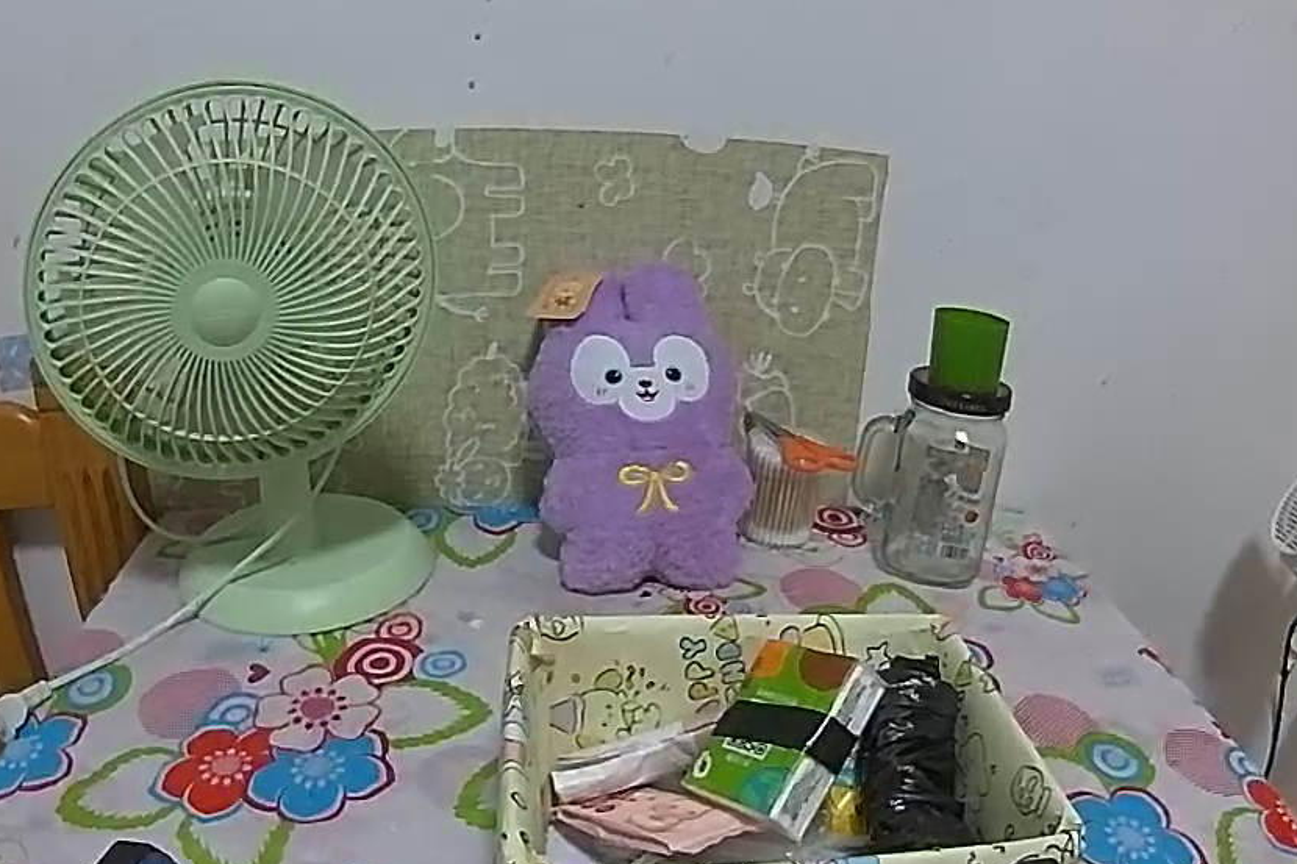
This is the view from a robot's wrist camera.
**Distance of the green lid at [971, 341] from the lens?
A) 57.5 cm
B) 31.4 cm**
A

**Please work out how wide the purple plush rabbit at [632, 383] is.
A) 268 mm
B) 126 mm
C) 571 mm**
B

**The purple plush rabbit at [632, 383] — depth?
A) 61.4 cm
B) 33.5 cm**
A

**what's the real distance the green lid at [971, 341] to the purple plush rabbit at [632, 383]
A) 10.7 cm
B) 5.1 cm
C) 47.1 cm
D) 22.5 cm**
D

